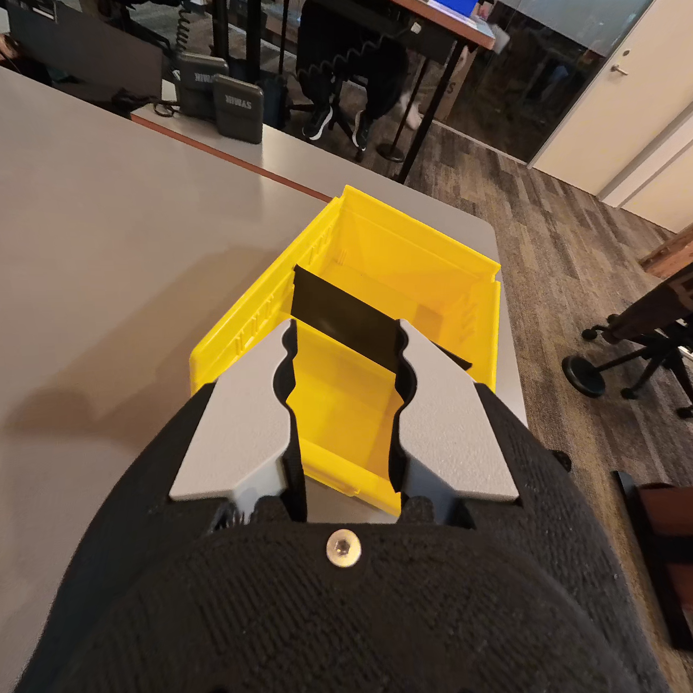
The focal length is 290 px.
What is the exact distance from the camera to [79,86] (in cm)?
49.8

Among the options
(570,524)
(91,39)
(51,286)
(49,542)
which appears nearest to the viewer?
(570,524)

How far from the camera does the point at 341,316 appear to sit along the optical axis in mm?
307

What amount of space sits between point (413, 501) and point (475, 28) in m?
1.75

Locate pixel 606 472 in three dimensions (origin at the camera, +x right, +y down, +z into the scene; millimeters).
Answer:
(1147, 554, 1281)

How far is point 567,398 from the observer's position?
1458 millimetres

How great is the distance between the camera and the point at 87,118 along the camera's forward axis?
1.428 feet

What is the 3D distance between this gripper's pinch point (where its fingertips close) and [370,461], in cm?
18.0

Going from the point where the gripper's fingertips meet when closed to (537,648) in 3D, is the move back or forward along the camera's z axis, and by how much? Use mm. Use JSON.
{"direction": "back", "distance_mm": 113}

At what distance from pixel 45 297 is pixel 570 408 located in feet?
6.01

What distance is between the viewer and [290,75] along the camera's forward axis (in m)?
2.65

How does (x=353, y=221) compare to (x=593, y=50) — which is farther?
(x=593, y=50)

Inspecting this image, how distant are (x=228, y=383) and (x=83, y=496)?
21.5cm

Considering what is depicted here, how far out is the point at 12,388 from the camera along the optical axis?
0.23 metres

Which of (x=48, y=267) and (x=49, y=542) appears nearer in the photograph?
(x=49, y=542)

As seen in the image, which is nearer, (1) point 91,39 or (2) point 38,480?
(2) point 38,480

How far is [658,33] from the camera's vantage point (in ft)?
7.97

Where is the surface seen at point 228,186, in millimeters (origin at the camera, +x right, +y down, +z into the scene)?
(-182, -247, 448)

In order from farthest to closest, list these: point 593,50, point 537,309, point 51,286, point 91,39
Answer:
point 593,50 → point 537,309 → point 91,39 → point 51,286

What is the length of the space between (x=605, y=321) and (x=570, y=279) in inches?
15.09

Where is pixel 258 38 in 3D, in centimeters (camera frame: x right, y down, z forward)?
(-47.4, -165.1, 156.0)

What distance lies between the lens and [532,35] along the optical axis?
8.531 ft

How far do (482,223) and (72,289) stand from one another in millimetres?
698

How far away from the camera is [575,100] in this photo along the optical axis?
2.82 metres

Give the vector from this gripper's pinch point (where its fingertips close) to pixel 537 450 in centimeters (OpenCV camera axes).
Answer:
(4.7, 3.9, -8.2)

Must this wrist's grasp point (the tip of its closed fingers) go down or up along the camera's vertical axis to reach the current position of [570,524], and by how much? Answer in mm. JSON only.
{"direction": "down", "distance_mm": 48}

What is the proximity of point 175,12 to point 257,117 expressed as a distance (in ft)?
12.01
